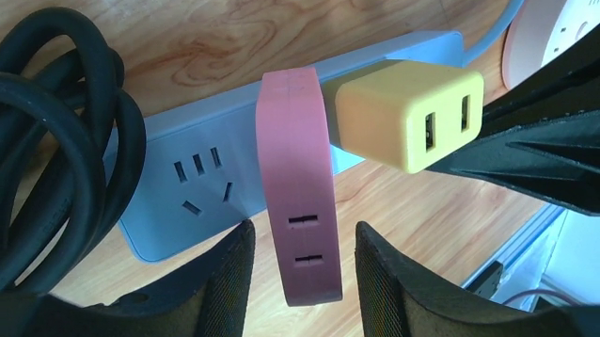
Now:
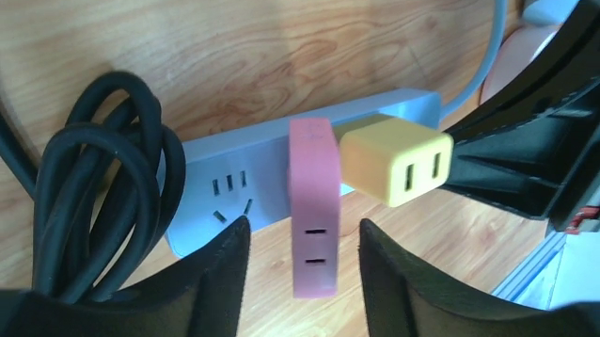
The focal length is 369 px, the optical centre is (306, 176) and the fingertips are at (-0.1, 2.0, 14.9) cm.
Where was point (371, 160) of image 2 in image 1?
[377, 113]
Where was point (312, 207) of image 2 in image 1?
[297, 188]
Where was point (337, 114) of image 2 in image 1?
[332, 66]
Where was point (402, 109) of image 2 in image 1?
[416, 52]
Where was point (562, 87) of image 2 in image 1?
out of view
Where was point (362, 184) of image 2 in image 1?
[367, 148]
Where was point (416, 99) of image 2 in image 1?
[433, 39]
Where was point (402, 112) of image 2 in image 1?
[416, 55]
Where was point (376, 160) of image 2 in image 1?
[384, 112]
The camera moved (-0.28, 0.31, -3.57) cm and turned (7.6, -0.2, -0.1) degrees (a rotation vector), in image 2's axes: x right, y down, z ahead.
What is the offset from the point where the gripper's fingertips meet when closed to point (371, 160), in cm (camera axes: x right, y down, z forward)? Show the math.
Match in image 1: (377, 113)
Lens distortion: small, but the parallax is too slight for a reliable depth
Estimated depth ≈ 15.2 cm
Right of the camera = (x - centre x) * depth / focal length = (371 - 306) * 15.2 / 369 = 2.7 cm
Down from the camera = (y - centre y) * depth / focal length = (160 - 176) * 15.2 / 369 = -0.7 cm
Offset = (right, down, depth) - fingertips = (2.7, -0.7, 15.2) - (-0.1, 2.0, 14.9) = (2.8, -2.7, 0.3) cm
Is that point where the fingertips would close? no
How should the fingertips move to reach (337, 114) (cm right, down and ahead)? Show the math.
Match in image 1: (332, 66)
Lens distortion: small
Corrected for the turn = (332, 66) rotated by (-7.6, 0.2, 0.1) degrees = (333, 118)
Parallax in x = 333 - 337 = -4 px, too small to triangulate
Estimated depth ≈ 18.7 cm
Right of the camera = (x - centre x) * depth / focal length = (337 - 306) * 18.7 / 369 = 1.6 cm
Down from the camera = (y - centre y) * depth / focal length = (114 - 176) * 18.7 / 369 = -3.1 cm
Offset = (right, down, depth) - fingertips = (1.6, -3.1, 18.7) - (-0.1, 2.0, 14.9) = (1.7, -5.1, 3.8) cm
Is that point where the fingertips would close? no
